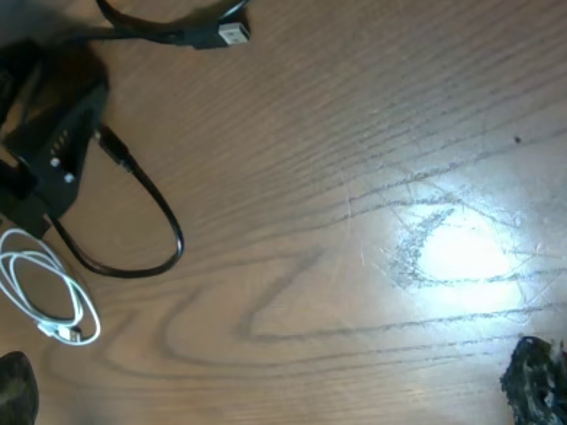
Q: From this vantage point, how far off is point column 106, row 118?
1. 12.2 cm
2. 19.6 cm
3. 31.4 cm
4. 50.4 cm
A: 3
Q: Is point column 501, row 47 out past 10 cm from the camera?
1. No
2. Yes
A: 2
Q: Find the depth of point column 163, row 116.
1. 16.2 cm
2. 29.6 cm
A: 2
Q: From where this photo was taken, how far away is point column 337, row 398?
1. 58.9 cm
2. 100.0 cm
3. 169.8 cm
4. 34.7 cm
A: 4
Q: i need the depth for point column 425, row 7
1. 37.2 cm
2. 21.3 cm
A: 2
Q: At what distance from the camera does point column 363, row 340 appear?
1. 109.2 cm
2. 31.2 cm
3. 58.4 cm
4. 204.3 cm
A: 2
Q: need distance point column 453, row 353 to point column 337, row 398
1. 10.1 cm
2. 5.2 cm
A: 1
